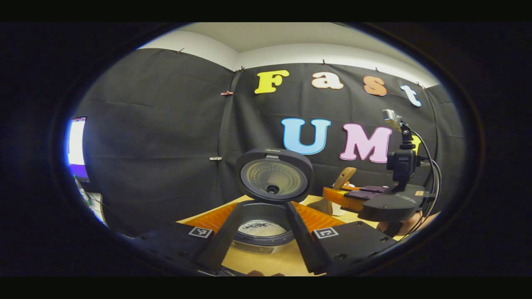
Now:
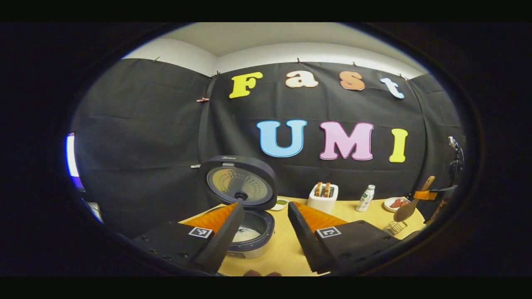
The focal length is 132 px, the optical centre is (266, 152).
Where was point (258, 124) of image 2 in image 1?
[283, 121]
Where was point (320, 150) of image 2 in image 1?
[341, 150]
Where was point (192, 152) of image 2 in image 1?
[213, 144]
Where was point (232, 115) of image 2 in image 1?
[256, 110]
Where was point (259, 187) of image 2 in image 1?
[294, 181]
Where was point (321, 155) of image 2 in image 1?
[342, 155]
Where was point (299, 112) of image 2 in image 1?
[324, 112]
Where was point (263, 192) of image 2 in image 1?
[296, 185]
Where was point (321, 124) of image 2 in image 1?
[344, 126]
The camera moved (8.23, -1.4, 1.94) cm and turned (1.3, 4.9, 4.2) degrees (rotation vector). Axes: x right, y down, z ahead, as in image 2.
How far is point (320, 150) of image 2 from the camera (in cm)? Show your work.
Match in image 1: (341, 150)
Lens distortion: too large to triangulate
Depth by eye ≈ 81.6 cm
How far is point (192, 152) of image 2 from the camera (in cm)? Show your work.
Match in image 1: (213, 144)
Lens distortion: too large to triangulate
Depth by eye ≈ 103.8 cm
